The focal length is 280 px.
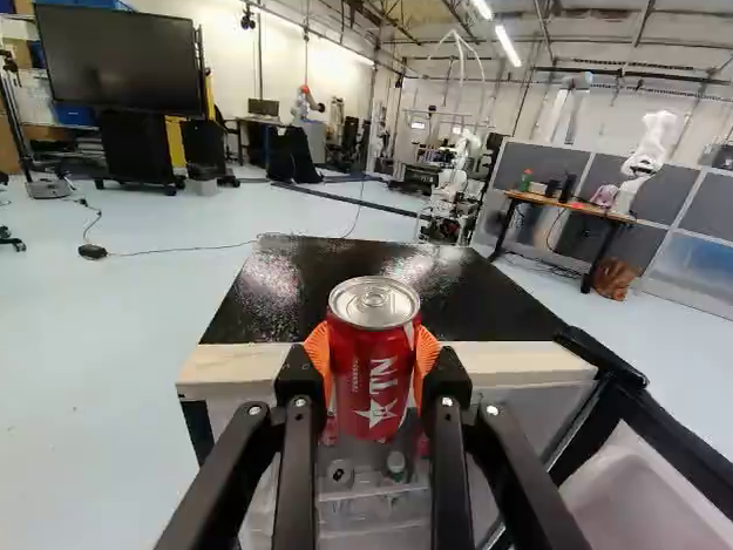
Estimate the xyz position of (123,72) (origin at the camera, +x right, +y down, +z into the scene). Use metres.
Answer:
(-2.509, -2.098, 3.012)

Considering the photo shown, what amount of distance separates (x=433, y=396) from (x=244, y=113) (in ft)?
25.845

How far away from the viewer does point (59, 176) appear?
10.910 feet

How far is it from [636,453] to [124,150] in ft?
15.852

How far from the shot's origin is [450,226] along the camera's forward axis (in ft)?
9.861

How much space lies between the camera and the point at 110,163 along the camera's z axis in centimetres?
356.1

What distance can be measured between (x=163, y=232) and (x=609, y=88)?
8521 mm

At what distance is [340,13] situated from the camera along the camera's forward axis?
6.840m

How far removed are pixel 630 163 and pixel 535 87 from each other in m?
6.002

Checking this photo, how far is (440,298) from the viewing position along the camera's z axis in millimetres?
428

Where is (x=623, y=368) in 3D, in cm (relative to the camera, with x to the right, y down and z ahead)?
(28.6, 10.5, 29.4)

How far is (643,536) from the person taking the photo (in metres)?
0.245

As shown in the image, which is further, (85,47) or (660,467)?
(85,47)

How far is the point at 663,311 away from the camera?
93.18 inches

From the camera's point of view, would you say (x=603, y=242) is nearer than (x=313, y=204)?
Yes

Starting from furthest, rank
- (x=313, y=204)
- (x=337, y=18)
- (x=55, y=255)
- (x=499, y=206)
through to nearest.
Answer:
(x=337, y=18) → (x=313, y=204) → (x=499, y=206) → (x=55, y=255)

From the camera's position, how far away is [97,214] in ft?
9.371
